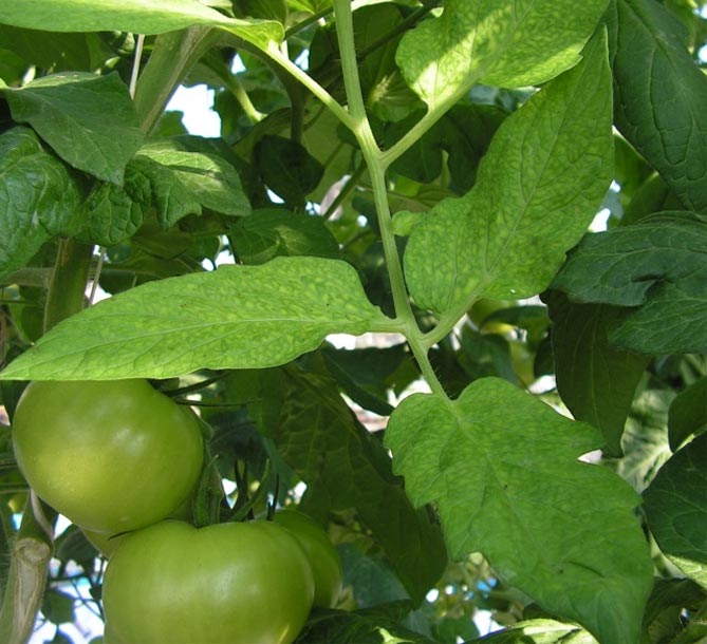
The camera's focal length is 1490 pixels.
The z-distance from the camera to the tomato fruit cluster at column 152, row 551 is 56.4 cm.
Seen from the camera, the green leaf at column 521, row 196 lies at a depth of 52.2 cm.
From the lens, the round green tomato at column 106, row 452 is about 55.0 cm away.
